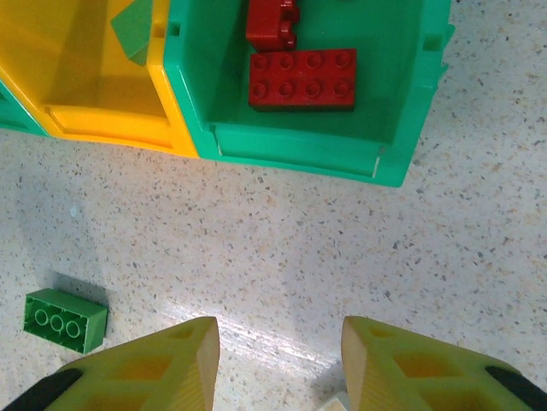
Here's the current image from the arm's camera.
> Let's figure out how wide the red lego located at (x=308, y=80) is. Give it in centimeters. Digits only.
3.3
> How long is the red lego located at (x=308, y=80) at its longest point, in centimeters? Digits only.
6.2
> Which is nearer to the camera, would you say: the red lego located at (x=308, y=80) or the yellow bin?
red lego
